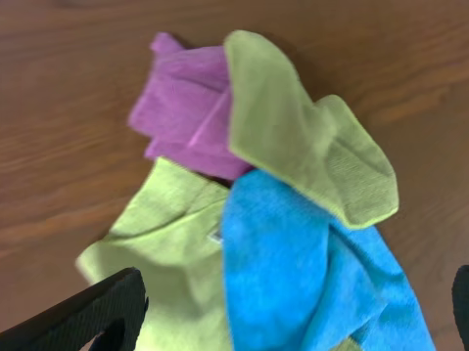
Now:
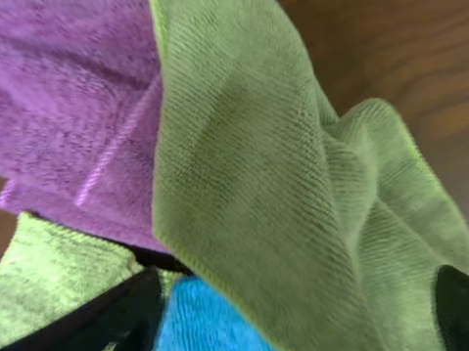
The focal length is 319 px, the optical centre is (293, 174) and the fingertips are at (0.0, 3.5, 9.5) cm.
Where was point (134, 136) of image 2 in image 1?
[218, 112]
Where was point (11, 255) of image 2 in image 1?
[150, 180]
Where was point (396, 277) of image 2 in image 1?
[344, 175]
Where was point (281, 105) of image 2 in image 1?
[282, 92]
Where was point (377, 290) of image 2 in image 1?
[336, 180]
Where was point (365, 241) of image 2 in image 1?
[327, 159]
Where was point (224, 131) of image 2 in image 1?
[260, 104]
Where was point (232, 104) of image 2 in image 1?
[262, 93]
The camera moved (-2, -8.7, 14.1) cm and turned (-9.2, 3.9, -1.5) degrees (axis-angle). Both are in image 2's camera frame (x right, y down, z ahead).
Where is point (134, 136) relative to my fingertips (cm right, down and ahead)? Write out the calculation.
In image 1: (218, 112)
Lens distortion: small
Corrected for the turn = (218, 112) rotated by (9.2, -3.9, 1.5) degrees = (193, 52)
Shift in y = 52 − 136 = -84 px
Pixels from centre = 52 − 174 = -122 px
Depth = (focal length × move down − pixels from centre × move ahead) ÷ shift = (319 × (-8.7) − (-122) × 14.1) ÷ (-84) = (-2775.3 − (-1720.2)) ÷ (-84) = -1055.1 ÷ (-84) = 12.6 cm
Right of the camera = (x − centre x) × depth ÷ focal length = (134 − 293) × 12.6 ÷ 319 = -6.3 cm
Down from the camera = (y − centre y) × depth ÷ focal length = (136 − 174) × 12.6 ÷ 319 = -1.5 cm
From the fingertips = (right, down, depth) − fingertips = (-6.3, -1.5, 12.6) − (0.0, 3.5, 9.5) = (-6.3, -5.0, 3.1) cm
Would closing now pinch that exact spot? no
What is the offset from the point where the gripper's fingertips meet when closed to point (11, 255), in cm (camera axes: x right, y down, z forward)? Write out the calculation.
In image 1: (150, 180)
Lens distortion: small
Corrected for the turn = (150, 180) rotated by (9.2, -3.9, 1.5) degrees = (122, 124)
Shift in y = 124 − 255 = -131 px
Pixels from centre = 124 − 174 = -50 px
Depth = (focal length × move down − pixels from centre × move ahead) ÷ shift = (319 × (-8.7) − (-50) × 14.1) ÷ (-131) = (-2775.3 − (-705)) ÷ (-131) = -2070.3 ÷ (-131) = 15.8 cm
Right of the camera ≈ -14.2 cm
Down from the camera ≈ 4.1 cm
From the fingertips = (right, down, depth) − fingertips = (-14.2, 4.1, 15.8) − (0.0, 3.5, 9.5) = (-14.2, 0.6, 6.3) cm
Would closing now pinch that exact spot? no
